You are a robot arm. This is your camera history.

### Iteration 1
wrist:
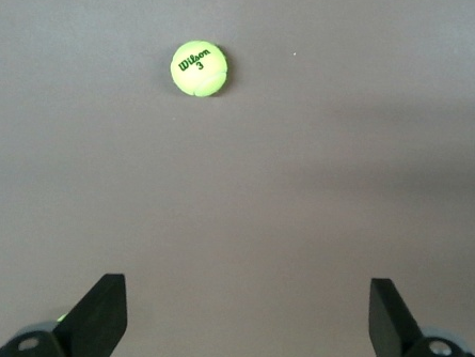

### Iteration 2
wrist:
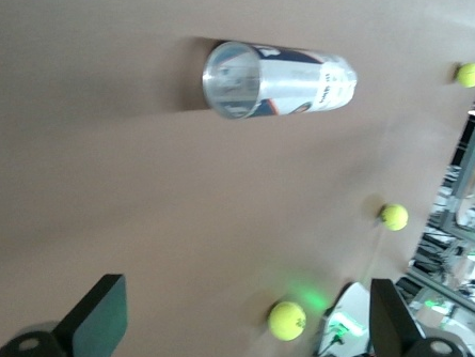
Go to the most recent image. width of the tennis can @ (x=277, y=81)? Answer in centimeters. 6.8 centimetres.
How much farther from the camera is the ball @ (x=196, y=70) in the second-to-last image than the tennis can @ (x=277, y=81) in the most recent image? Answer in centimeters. 7.8 centimetres.
